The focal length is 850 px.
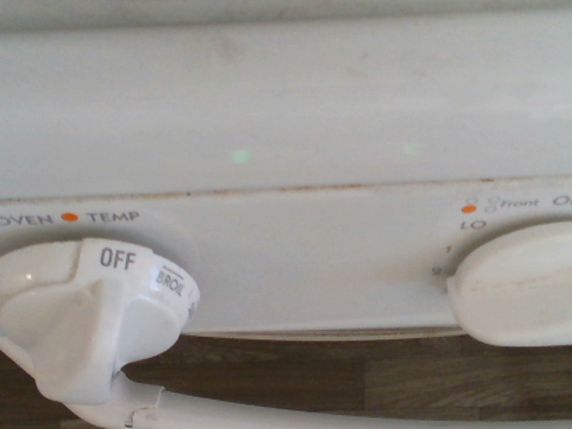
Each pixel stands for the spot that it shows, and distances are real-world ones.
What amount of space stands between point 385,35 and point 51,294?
0.103 meters

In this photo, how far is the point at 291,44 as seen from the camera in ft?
0.613

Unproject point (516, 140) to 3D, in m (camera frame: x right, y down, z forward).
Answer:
(0.053, -0.017, 0.198)

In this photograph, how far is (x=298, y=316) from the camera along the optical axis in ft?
0.882

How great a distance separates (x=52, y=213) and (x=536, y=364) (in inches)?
41.68

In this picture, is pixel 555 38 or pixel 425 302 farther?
pixel 425 302

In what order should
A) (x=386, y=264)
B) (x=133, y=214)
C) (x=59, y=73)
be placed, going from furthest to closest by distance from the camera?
(x=386, y=264) → (x=133, y=214) → (x=59, y=73)

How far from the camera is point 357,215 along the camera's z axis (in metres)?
0.221

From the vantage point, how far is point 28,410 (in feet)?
3.680

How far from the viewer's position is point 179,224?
0.218 metres

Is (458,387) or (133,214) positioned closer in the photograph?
(133,214)

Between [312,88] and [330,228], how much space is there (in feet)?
0.166

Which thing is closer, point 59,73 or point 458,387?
point 59,73

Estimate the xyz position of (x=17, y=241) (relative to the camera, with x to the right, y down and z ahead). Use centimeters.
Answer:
(-7.0, 0.7, 21.8)

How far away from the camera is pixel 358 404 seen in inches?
45.54

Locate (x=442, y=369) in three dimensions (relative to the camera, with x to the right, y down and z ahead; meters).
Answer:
(0.214, 0.213, 1.165)

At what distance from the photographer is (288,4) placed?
200mm

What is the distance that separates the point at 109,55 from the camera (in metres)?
0.184

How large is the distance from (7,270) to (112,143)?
51 mm

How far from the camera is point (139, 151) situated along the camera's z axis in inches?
7.54

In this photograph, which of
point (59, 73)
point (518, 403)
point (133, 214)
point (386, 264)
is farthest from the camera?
point (518, 403)

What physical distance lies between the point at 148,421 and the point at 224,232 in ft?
0.424

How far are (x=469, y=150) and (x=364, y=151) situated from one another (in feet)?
0.080
